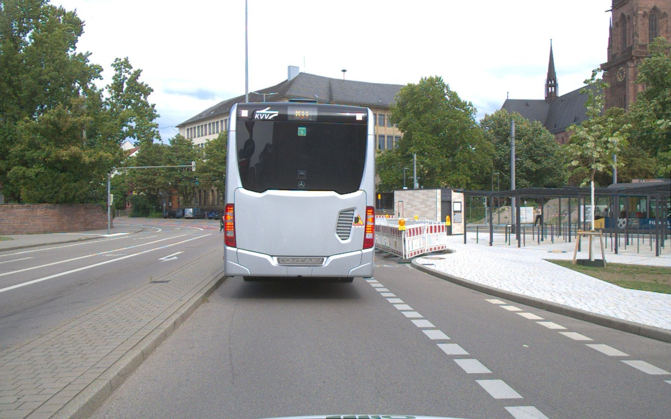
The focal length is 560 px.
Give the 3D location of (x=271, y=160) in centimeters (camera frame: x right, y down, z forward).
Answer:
(-113, -70, 911)

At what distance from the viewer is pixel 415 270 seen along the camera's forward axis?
14.9m

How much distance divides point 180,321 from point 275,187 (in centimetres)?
271

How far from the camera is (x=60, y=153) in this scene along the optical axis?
46.5 meters

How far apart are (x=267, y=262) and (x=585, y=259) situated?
41.8 ft

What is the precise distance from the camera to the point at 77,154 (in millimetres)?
45810

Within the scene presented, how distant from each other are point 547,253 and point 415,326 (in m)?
16.0

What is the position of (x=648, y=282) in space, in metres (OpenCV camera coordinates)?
(7.00, 1.66, 12.86)

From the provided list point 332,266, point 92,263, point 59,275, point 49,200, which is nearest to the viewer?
point 332,266

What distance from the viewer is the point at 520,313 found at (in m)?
8.51

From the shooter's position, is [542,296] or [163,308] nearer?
[163,308]

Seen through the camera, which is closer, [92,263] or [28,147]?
[92,263]

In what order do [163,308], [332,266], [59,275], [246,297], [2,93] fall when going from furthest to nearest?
[2,93] → [59,275] → [246,297] → [332,266] → [163,308]

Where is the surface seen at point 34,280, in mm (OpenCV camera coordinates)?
(-7325, 1701, 13503)

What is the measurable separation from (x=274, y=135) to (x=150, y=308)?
126 inches

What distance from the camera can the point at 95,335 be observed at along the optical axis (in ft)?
20.8

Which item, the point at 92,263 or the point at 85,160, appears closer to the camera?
the point at 92,263

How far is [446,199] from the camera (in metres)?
35.7

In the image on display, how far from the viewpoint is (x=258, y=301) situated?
370 inches

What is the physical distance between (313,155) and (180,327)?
3.39 metres

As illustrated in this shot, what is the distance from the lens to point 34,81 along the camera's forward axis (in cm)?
5041

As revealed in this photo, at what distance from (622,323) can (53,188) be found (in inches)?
1874

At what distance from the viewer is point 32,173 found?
46244 millimetres
